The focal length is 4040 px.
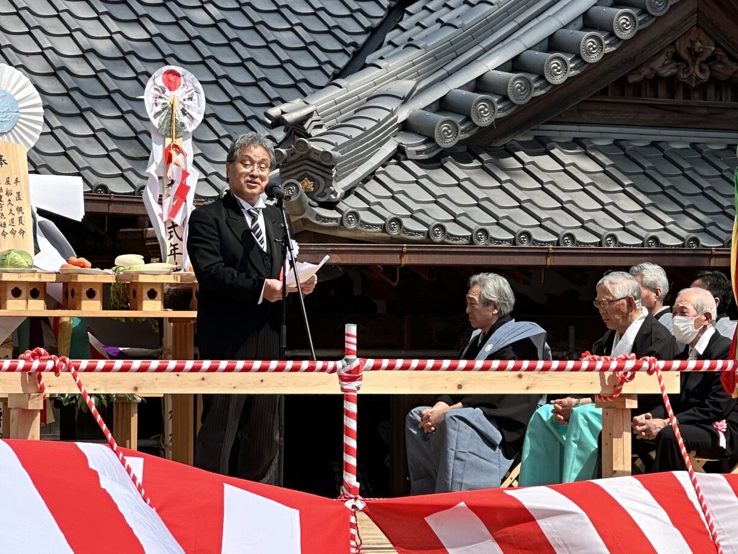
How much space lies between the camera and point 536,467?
56.3 ft

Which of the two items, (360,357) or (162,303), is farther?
(360,357)

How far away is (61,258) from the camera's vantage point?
65.5 ft

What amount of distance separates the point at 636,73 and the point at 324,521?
32.3 feet

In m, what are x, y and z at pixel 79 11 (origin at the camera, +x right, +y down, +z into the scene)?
(-1.79, -1.64, 25.02)

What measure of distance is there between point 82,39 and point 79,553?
11473mm

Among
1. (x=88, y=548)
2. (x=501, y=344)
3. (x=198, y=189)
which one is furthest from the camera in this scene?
(x=198, y=189)

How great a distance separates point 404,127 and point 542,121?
1.37 metres

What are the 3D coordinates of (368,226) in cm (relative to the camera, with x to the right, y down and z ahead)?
(0, -26, 2072)

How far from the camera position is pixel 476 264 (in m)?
21.5

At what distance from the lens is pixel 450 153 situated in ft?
74.5

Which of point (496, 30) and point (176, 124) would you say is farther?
point (496, 30)

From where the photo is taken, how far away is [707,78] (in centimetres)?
2439

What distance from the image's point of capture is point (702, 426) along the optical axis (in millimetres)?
18118

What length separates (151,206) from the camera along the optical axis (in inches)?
780

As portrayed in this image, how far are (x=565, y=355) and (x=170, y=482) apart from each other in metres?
9.86

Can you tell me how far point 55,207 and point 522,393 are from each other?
15.8 feet

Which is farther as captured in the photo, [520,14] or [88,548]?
[520,14]

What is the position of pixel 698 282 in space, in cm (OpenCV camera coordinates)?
(162, 3, 1982)

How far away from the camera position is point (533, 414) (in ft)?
57.5

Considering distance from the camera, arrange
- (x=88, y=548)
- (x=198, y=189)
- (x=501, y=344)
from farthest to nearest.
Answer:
(x=198, y=189)
(x=501, y=344)
(x=88, y=548)

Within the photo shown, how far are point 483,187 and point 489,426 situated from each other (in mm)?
5018

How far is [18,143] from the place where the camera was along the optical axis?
19505 millimetres
